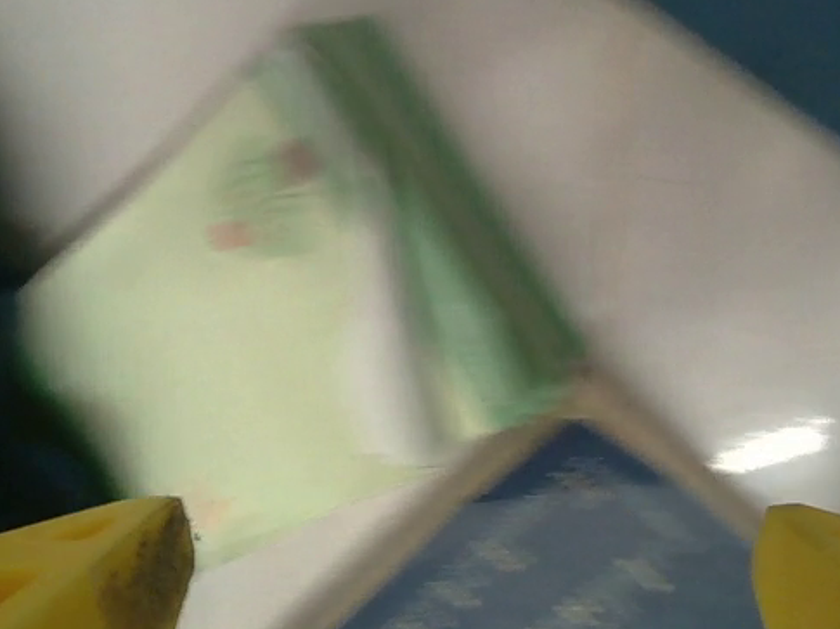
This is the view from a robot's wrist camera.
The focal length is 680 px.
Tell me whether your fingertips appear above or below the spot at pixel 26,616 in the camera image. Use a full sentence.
The fingertips appear above the spot at pixel 26,616 in the camera image.
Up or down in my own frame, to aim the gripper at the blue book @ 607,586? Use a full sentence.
In the gripper's frame, the vertical direction toward the blue book @ 607,586 is down.
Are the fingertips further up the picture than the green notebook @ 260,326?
No.
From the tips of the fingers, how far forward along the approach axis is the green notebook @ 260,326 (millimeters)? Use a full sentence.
Ignoring sideways offset, the green notebook @ 260,326 is ahead of the fingertips along the gripper's pointing direction by 69 mm.
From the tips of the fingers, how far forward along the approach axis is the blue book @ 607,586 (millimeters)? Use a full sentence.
Ignoring sideways offset, the blue book @ 607,586 is ahead of the fingertips along the gripper's pointing direction by 40 mm.
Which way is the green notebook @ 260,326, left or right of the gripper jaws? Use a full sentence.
The lateral correction needed for the green notebook @ 260,326 is to the left.
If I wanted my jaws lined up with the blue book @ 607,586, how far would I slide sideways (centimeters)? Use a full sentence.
Seen from the wrist camera, the blue book @ 607,586 is offset from the fingertips by 3.1 cm right.
